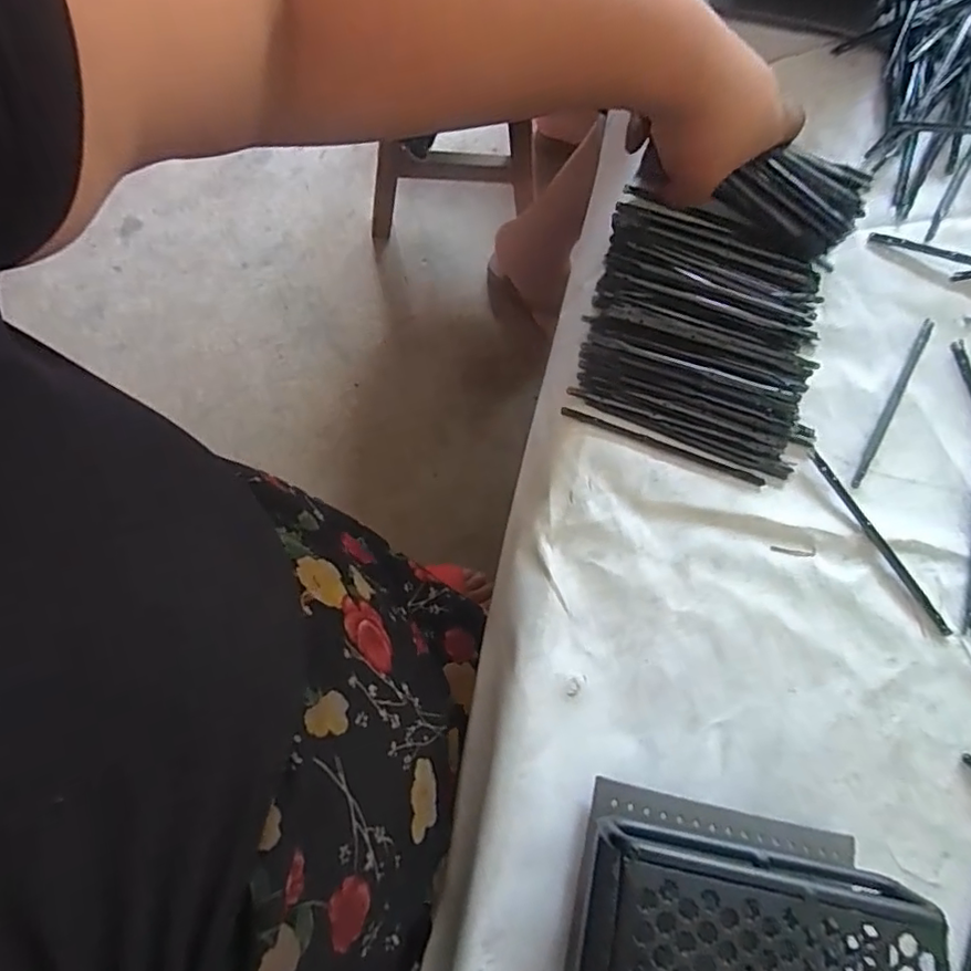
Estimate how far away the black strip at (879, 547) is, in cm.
39.3
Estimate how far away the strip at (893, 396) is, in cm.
41.3
